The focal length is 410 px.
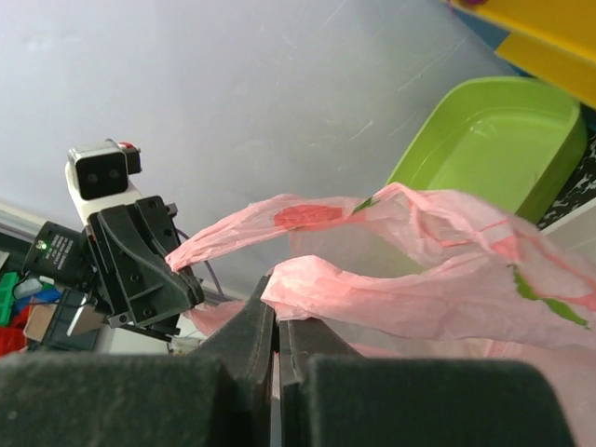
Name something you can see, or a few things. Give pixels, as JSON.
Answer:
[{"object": "film", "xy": [409, 290]}]

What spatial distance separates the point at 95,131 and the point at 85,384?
0.841 metres

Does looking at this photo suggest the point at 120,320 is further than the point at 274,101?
No

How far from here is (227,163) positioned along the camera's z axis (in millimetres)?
832

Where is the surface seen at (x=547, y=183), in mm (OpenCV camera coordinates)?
(321, -51, 531)

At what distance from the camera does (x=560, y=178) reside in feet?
1.793

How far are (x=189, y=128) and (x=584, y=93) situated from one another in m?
0.617

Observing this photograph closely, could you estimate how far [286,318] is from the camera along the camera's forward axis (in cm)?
10.0

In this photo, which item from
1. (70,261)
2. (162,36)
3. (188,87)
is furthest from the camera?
(188,87)

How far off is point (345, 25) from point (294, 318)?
2.243 ft

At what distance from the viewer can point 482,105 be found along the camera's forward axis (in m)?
0.714

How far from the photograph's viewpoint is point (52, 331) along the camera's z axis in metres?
2.221

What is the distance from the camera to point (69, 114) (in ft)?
2.406

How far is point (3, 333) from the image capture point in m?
2.180

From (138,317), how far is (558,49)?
397 millimetres

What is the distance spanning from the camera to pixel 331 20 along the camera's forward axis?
0.672 metres

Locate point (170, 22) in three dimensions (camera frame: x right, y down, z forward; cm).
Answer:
(-20.8, -32.7, 65.0)

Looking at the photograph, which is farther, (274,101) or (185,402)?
(274,101)
